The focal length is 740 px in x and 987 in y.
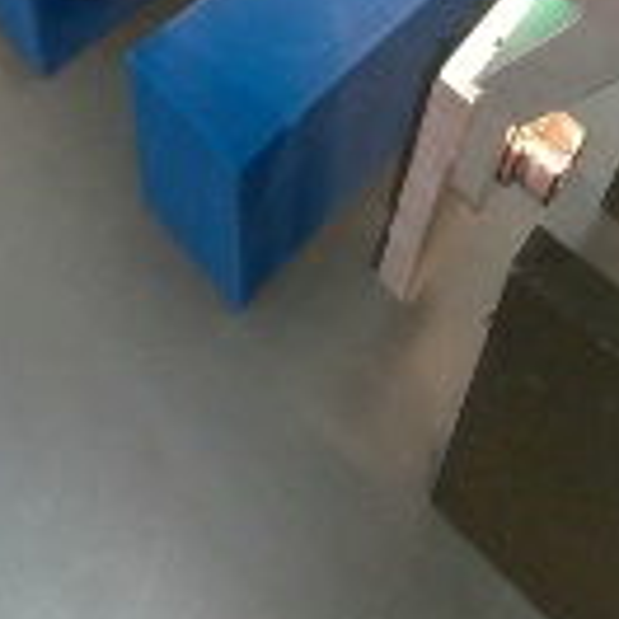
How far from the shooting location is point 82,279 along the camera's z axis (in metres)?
0.143

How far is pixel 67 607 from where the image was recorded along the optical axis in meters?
0.115

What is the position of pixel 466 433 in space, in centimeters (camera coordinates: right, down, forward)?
(2.2, 1.3, 11.1)

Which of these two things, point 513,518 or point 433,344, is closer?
point 513,518

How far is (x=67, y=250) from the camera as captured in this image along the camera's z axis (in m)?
0.146

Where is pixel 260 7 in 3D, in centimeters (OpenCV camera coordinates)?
(-1.0, -4.6, 14.6)

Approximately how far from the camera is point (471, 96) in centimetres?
11.2

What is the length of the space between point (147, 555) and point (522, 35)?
8.3 cm

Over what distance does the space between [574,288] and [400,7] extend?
70 millimetres

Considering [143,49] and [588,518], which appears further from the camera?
[143,49]

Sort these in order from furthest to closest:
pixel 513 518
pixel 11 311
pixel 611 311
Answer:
pixel 11 311 > pixel 513 518 > pixel 611 311

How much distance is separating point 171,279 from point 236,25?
4.0 centimetres

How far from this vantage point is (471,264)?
15.2cm

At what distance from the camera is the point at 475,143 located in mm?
117

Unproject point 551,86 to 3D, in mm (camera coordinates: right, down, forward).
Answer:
(33, -24, 107)

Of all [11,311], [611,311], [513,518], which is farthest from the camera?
[11,311]

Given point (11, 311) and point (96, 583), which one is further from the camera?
point (11, 311)

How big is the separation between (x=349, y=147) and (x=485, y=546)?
0.059 metres

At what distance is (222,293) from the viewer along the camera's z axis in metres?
0.144

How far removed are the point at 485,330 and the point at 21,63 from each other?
0.116m

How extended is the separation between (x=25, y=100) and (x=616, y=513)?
135mm

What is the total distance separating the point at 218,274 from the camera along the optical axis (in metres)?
0.141

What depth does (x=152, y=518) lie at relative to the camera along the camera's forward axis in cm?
12.3
